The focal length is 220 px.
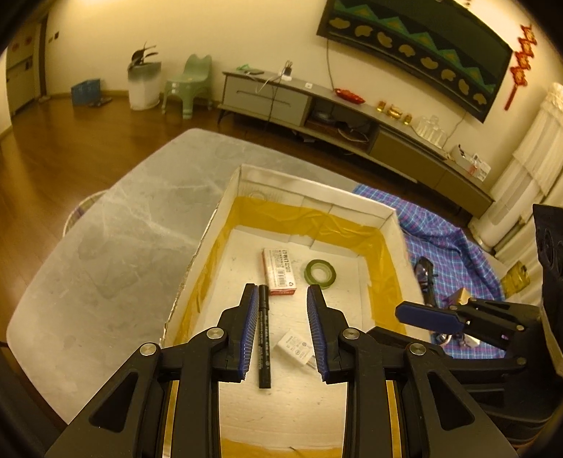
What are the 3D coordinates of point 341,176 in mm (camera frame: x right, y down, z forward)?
(151, -133, 544)

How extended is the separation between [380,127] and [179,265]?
1.419 m

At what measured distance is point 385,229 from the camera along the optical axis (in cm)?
29.8

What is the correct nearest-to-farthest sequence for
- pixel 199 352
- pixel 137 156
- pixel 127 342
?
pixel 199 352
pixel 127 342
pixel 137 156

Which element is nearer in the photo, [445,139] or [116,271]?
[116,271]

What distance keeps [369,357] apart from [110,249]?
35.8cm

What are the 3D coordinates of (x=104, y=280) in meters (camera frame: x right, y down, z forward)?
(-0.249, 0.071, 0.237)

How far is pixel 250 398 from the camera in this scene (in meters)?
0.196

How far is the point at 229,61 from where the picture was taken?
1419 millimetres

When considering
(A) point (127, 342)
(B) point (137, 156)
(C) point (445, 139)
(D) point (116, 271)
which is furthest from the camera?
(C) point (445, 139)

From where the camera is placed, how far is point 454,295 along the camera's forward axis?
332 mm

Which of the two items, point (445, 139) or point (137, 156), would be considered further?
point (445, 139)

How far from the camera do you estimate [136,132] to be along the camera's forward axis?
4.401 ft

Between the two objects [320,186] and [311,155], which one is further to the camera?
[311,155]

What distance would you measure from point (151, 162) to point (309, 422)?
54.2 cm

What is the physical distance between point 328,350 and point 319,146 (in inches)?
67.94

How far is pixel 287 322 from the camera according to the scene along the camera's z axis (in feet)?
0.888

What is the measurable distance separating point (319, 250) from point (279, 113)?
1.299m

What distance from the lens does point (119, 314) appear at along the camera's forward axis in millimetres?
217

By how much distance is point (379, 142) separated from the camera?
1288mm

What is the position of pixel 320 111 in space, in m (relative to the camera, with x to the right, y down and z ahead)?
(0.286, -0.865, 1.485)

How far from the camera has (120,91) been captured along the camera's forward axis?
5.799 feet

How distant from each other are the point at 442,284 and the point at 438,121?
160.3 centimetres
